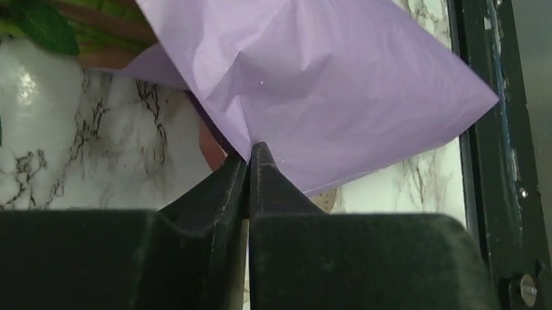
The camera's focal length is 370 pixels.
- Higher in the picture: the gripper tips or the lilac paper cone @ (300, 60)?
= the lilac paper cone @ (300, 60)
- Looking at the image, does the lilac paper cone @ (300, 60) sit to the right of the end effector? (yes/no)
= yes
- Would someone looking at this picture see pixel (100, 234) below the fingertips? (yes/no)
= yes
